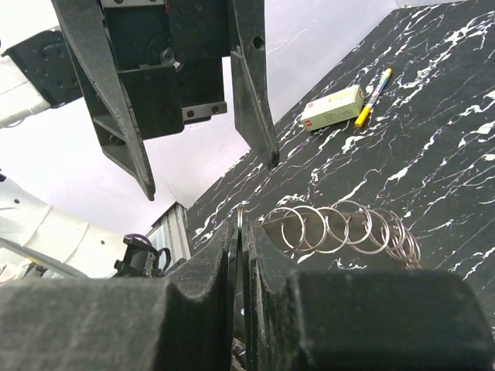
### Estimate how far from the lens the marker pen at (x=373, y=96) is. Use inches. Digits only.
21.4

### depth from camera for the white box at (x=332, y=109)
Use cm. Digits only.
54.8

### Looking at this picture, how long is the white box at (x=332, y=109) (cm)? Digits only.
12.0

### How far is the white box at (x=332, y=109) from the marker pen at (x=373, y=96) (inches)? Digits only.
3.0

